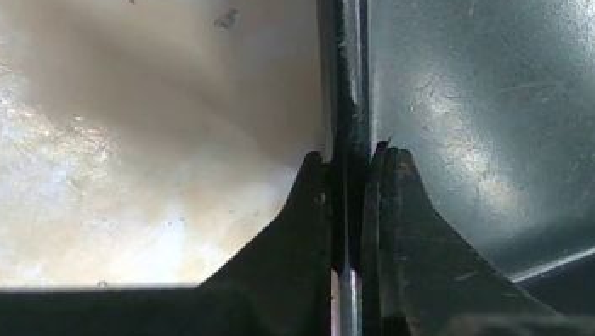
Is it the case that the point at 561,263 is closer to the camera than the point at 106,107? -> no
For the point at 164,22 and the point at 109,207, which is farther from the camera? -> the point at 109,207
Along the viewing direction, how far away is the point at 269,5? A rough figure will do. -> about 126 millimetres
